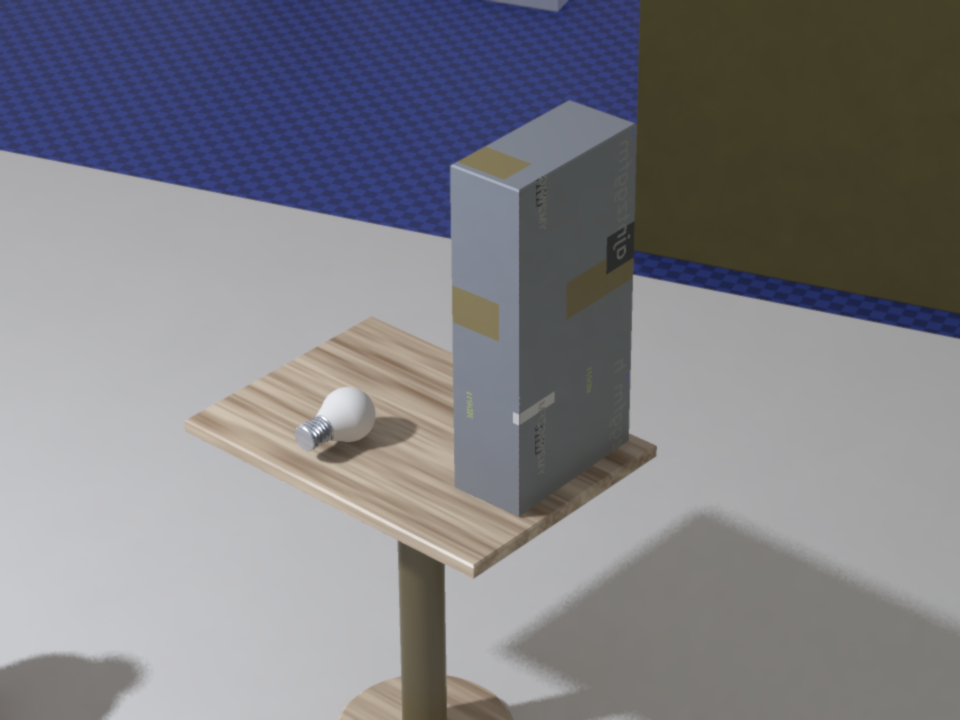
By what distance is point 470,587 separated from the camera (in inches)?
63.22

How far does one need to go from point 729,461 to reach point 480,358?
454mm

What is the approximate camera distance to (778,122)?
10.525ft

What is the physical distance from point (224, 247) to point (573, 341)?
2.252 feet

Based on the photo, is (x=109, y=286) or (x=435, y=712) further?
(x=109, y=286)

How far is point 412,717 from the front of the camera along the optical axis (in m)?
1.469

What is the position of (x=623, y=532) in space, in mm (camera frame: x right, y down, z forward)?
(85, 102, 1652)

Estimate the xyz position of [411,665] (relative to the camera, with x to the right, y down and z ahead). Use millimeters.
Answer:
(-36, 159, 1451)

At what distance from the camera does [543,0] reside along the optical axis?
156.32 inches

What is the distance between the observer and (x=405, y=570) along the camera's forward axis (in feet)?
4.662

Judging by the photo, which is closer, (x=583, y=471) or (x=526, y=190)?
(x=526, y=190)

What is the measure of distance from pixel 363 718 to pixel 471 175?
37.2 centimetres

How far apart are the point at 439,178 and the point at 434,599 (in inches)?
84.37

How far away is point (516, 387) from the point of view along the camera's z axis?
1286mm

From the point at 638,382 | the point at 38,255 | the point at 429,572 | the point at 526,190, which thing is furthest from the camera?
the point at 38,255

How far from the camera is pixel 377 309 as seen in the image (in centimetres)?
187.8

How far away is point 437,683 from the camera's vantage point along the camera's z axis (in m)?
1.458
